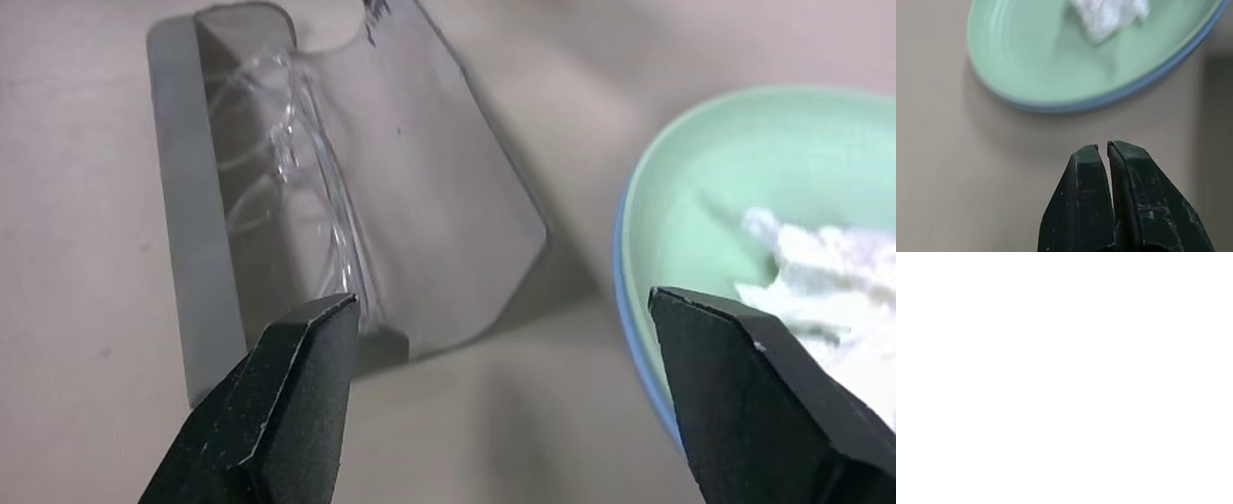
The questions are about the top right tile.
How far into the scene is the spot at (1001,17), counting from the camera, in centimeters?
Approximately 27.8cm

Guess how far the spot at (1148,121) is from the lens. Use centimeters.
Approximately 19.2cm

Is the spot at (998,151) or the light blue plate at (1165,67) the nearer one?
The light blue plate at (1165,67)

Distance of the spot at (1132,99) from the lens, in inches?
Approximately 7.9in

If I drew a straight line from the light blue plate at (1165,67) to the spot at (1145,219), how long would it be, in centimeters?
Approximately 13.2cm

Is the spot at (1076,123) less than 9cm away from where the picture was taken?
No

